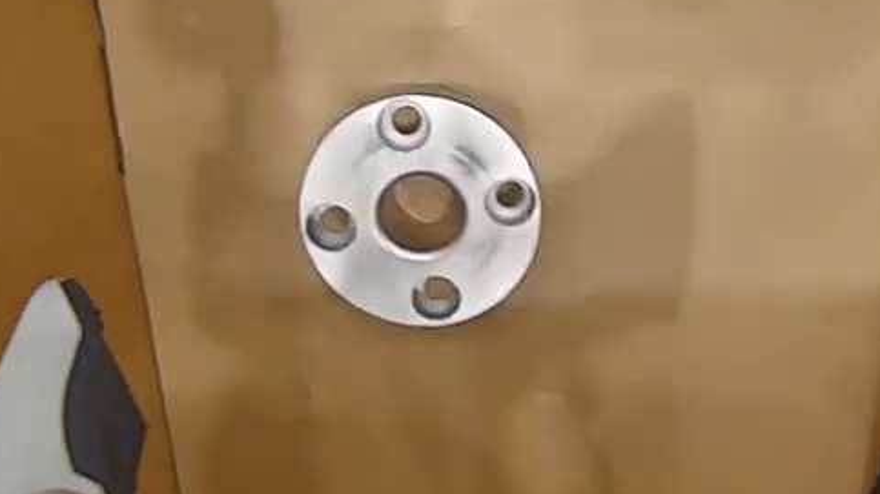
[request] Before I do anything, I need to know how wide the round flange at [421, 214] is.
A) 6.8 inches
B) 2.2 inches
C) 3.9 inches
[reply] B) 2.2 inches
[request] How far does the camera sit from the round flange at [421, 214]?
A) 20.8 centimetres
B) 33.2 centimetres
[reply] A) 20.8 centimetres
